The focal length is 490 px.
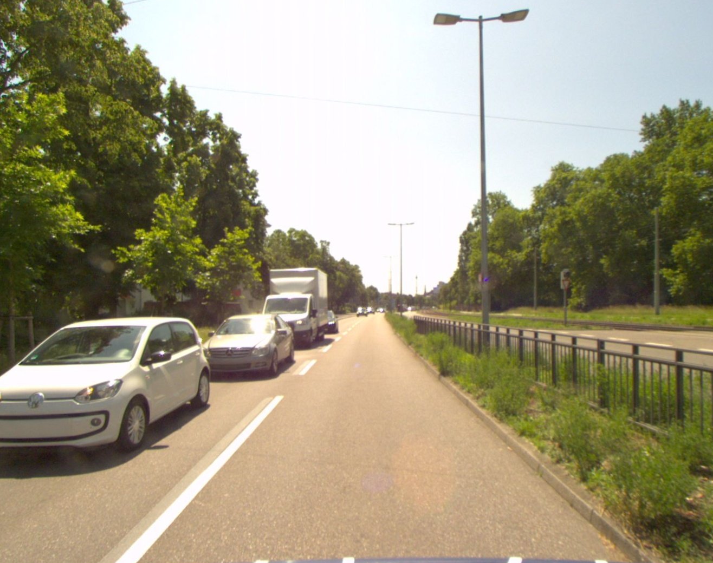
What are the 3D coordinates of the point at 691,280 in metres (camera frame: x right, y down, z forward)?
(35.97, 0.01, 53.90)

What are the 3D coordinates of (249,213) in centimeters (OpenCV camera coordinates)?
(-876, -537, 4007)

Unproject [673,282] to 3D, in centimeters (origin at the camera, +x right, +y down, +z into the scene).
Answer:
(3519, 28, 5561)

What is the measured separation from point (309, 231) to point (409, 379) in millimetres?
55722

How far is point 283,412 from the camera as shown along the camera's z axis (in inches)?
304

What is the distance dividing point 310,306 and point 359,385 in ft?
31.8

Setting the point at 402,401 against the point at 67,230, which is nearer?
the point at 402,401

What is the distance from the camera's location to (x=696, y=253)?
5201 centimetres

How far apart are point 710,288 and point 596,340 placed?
134 feet

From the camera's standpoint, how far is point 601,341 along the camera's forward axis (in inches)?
823

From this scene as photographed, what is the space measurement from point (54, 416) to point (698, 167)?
67531 millimetres

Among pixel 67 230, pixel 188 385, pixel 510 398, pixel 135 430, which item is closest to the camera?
pixel 135 430

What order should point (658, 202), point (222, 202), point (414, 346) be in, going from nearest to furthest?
point (414, 346)
point (222, 202)
point (658, 202)

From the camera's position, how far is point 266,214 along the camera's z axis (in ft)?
143

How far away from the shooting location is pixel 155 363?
21.7 ft

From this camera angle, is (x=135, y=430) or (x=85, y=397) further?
(x=135, y=430)

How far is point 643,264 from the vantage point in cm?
5963

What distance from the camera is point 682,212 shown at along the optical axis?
5599 cm

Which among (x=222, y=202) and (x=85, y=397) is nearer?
(x=85, y=397)

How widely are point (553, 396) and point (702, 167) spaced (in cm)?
6324

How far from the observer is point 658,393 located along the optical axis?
492 cm

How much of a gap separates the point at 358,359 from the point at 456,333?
10.2 feet

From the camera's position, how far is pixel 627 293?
61642mm
